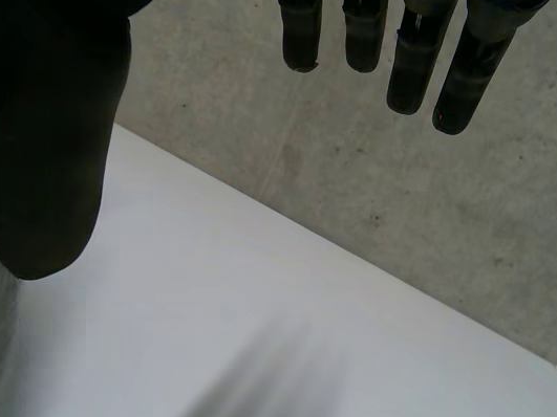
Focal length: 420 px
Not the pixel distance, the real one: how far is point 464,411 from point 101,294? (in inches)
15.7 in
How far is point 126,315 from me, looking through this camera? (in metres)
0.381 m
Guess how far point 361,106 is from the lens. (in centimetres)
68.0 cm
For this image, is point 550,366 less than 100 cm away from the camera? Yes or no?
yes
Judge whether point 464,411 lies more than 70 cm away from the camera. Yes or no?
no
